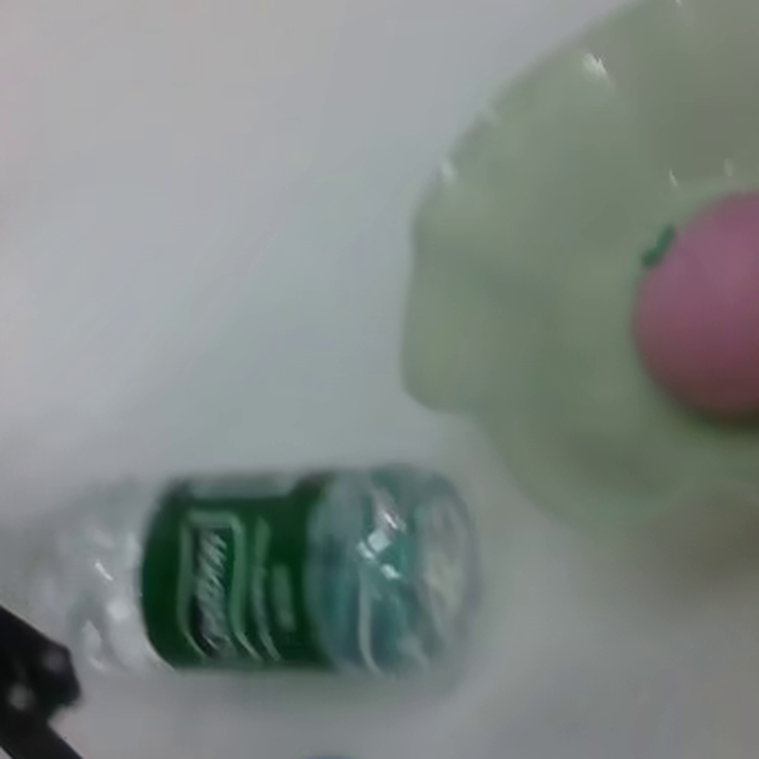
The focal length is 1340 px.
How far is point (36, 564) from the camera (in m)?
0.42
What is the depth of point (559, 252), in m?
0.45
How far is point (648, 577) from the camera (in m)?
0.39
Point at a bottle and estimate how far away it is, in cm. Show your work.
Location: (326, 570)
Opposite edges: (214, 477), (227, 668)
Apparent span = sqrt((227 - 214)**2 + (668 - 477)**2) = 191 px
Actual span ~ 5.5 cm
Distance = focal length * actual span / apparent span = 1340 * 5.5 / 191 = 38.6 cm
